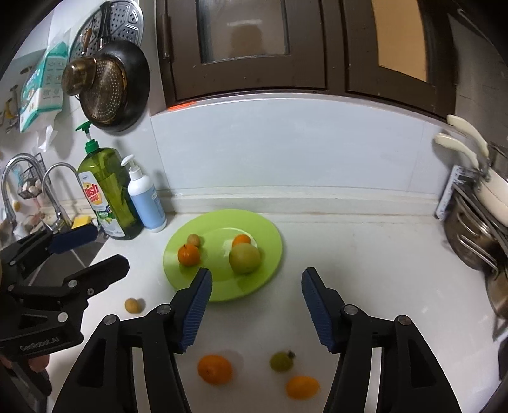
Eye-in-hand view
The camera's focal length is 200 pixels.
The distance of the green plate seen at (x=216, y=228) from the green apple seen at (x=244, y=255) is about 13.5 cm.
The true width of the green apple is 5.0 cm.
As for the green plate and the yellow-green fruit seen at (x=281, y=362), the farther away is the green plate.
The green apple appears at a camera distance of 29.4 cm.
